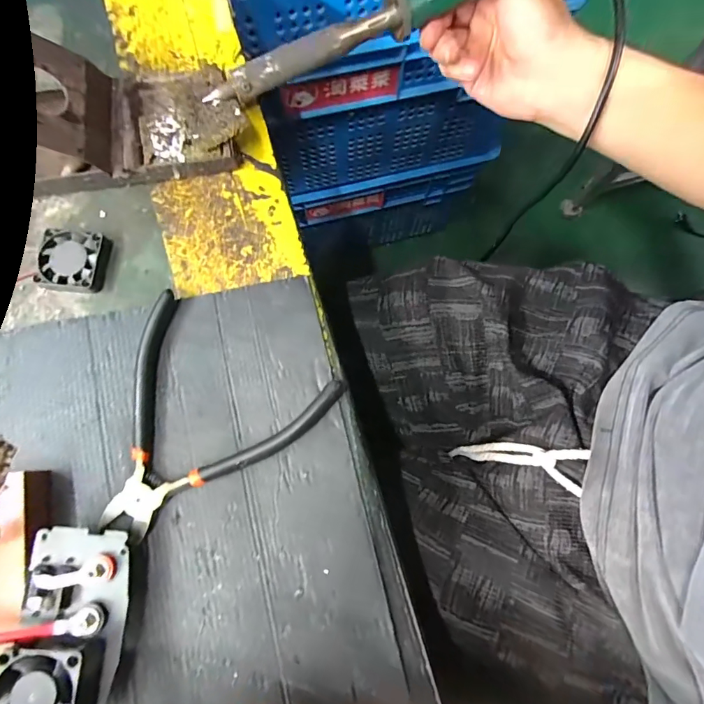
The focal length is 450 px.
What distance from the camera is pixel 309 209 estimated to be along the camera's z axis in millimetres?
823

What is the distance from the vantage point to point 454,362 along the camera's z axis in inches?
15.61

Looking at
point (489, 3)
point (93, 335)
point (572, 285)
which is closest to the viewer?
point (93, 335)

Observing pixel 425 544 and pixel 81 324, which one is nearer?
pixel 81 324

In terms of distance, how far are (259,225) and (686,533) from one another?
1.130 ft

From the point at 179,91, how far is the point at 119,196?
0.277 ft

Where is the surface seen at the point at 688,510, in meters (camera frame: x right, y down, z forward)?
(0.214, 0.101, 0.285)

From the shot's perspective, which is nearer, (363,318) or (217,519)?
(217,519)

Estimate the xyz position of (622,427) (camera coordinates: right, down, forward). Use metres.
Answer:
(0.199, 0.056, 0.330)

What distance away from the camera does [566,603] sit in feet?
1.063

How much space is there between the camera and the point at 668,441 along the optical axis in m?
0.313

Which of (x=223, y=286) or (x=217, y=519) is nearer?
(x=217, y=519)

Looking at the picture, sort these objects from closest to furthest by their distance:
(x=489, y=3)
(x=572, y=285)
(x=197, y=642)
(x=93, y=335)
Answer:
1. (x=197, y=642)
2. (x=93, y=335)
3. (x=489, y=3)
4. (x=572, y=285)

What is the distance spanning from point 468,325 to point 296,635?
26.4 centimetres

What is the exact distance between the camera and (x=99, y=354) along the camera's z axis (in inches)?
11.50

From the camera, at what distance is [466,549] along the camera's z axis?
1.124ft

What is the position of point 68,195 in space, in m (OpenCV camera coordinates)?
(-0.201, -0.110, 0.317)

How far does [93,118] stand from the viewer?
0.917 feet

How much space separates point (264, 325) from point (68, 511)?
15.9 centimetres

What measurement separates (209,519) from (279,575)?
53 mm

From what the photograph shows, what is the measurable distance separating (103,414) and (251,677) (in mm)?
177

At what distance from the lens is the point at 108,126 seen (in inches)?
11.38

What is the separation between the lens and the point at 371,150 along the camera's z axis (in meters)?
0.717
